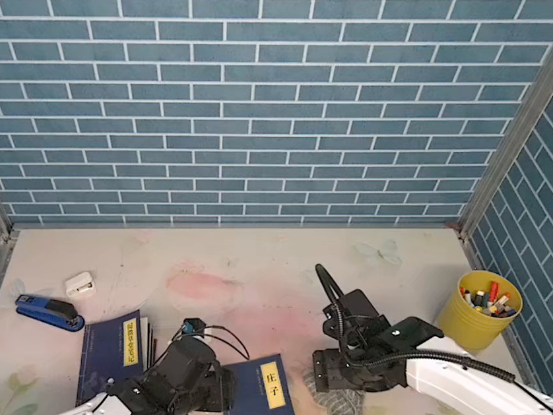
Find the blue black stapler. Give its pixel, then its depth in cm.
(61, 313), 102.0 cm
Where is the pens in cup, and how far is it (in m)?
(489, 303), 0.959 m
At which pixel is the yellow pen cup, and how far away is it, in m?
(461, 324), 0.916 m
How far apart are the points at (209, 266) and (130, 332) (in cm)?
29.0
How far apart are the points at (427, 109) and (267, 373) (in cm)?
64.3
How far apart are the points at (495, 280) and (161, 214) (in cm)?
76.6
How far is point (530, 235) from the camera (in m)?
1.030
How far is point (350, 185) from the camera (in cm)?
117.1
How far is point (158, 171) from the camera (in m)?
1.149
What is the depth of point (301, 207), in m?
1.232
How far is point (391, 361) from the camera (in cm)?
60.4
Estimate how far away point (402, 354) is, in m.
0.590
